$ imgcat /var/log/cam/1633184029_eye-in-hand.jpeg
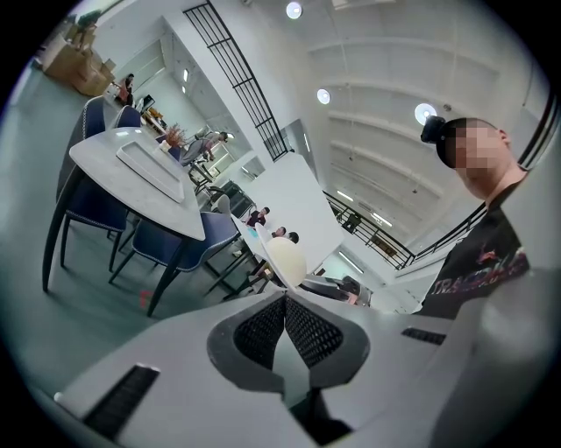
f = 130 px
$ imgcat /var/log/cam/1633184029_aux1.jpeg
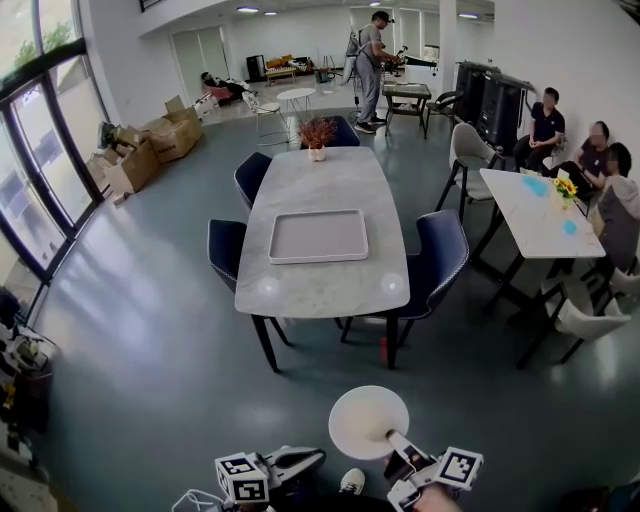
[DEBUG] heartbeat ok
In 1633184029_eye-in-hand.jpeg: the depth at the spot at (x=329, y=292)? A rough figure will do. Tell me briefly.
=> Around 0.2 meters.
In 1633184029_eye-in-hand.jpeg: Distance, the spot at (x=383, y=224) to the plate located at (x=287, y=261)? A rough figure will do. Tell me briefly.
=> About 6.9 meters.
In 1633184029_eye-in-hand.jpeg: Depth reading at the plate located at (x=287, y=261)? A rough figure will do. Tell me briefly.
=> 0.2 meters.
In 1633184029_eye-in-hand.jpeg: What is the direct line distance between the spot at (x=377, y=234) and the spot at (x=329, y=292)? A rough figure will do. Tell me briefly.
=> It's about 4.8 meters.
